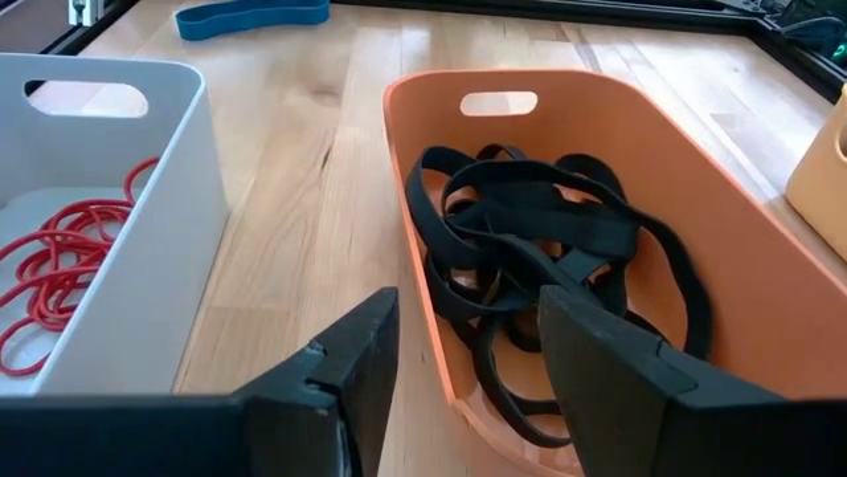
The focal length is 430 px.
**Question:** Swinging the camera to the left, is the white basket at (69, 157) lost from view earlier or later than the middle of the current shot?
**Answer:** Later

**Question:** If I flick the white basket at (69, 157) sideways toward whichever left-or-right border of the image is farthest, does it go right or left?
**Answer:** Right

